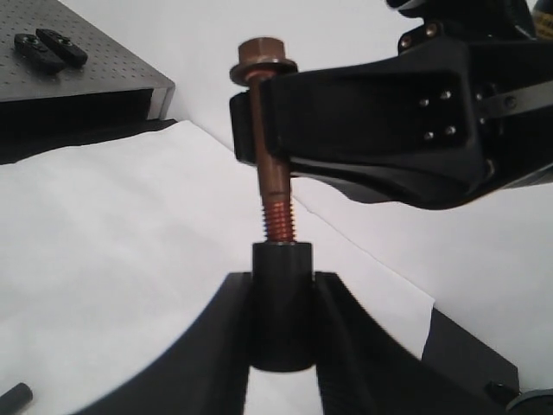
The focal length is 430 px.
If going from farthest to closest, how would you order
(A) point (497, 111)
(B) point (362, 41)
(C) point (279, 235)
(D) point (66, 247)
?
(B) point (362, 41)
(D) point (66, 247)
(A) point (497, 111)
(C) point (279, 235)

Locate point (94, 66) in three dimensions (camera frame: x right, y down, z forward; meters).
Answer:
(-0.329, -0.221, 0.776)

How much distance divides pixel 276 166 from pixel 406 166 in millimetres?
42

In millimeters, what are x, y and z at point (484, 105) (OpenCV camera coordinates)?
(64, -26, 133)

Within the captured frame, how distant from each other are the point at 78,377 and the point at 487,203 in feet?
1.920

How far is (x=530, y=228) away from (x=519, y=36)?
0.575 metres

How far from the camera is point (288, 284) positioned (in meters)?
0.108

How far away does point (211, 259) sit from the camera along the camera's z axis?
58.0 cm

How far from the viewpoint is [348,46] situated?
0.689 meters

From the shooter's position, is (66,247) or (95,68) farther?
(95,68)

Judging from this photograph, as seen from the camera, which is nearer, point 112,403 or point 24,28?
point 112,403

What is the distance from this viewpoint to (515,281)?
0.666 m

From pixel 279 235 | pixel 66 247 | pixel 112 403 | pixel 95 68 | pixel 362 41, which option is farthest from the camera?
pixel 95 68

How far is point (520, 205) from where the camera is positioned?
0.634m

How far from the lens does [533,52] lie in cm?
13.2

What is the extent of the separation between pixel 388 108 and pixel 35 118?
0.634 m

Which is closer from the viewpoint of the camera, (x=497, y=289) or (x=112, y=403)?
(x=112, y=403)

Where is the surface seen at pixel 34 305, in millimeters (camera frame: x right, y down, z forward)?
(-236, 114, 421)

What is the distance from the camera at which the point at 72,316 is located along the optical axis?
429 millimetres

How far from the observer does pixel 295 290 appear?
10.8 centimetres

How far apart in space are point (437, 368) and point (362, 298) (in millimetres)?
137

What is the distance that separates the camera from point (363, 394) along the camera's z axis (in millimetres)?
63

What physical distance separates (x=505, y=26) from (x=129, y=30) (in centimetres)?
88.0
